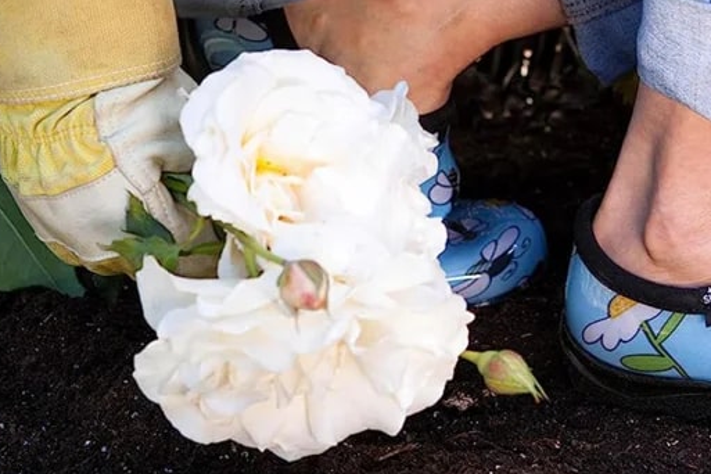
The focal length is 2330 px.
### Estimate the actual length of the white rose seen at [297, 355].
A ruler laid along the white rose seen at [297, 355] would read about 13.6 cm.

